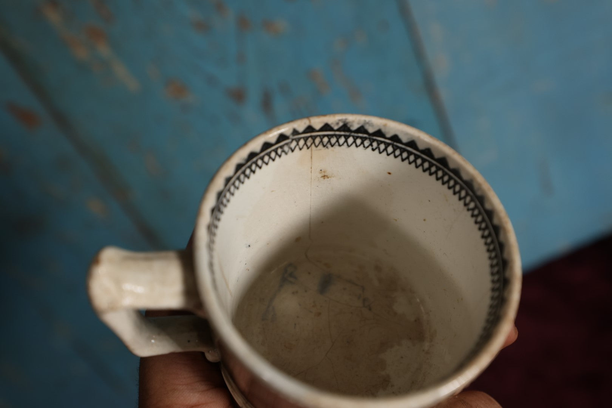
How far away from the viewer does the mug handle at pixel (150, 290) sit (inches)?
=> 6.8 inches
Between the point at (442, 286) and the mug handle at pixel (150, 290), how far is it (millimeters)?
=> 109 millimeters
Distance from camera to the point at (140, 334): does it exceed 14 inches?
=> No
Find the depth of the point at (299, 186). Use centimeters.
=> 22.6 centimeters
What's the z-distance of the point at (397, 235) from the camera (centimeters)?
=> 23.8 centimeters
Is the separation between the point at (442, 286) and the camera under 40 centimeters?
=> Yes
